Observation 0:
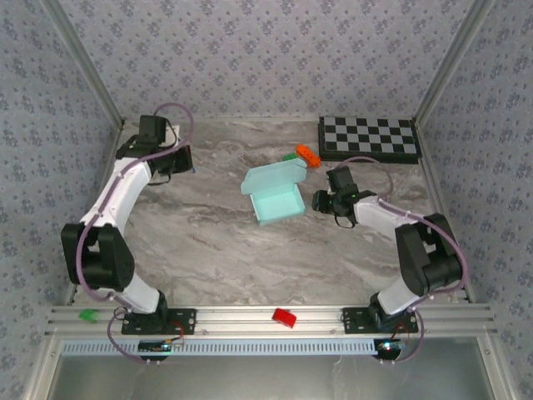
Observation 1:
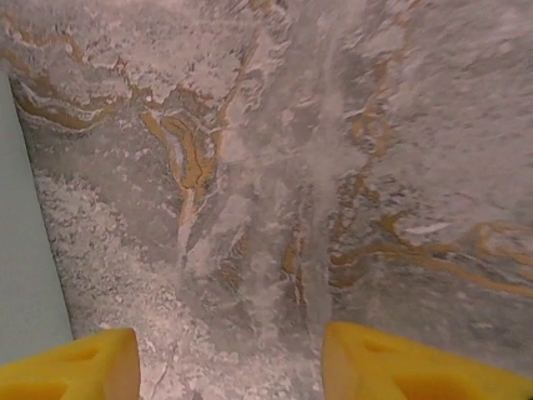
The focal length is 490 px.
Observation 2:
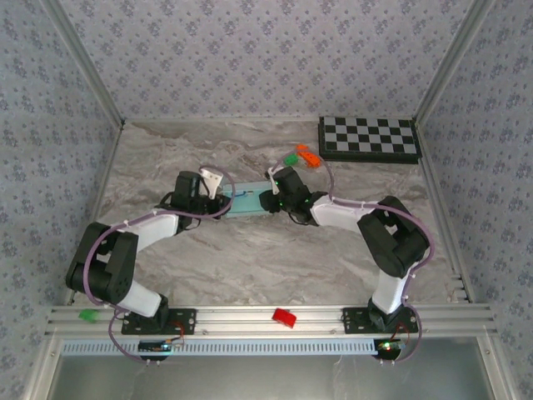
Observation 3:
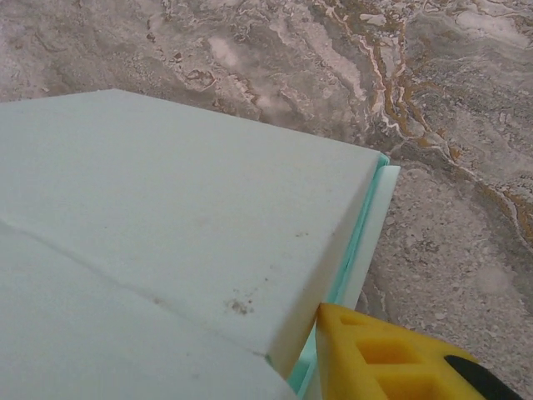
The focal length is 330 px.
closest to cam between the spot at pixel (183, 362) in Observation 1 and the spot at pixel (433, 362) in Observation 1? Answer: the spot at pixel (433, 362) in Observation 1
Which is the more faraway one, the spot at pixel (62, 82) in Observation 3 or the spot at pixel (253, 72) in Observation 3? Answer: the spot at pixel (62, 82) in Observation 3
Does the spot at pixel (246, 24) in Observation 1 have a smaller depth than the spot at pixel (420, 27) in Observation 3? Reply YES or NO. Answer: YES
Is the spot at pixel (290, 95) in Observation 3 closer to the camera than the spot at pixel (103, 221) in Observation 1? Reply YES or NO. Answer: NO
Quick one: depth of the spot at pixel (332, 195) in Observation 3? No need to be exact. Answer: 10 centimeters
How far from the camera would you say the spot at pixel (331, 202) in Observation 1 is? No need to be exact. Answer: 13 centimeters
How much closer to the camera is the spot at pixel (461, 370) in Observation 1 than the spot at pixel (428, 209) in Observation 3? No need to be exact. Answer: 8 centimeters
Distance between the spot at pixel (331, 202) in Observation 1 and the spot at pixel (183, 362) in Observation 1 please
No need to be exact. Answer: 6 centimeters
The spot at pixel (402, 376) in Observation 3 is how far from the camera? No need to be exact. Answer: 6 centimeters
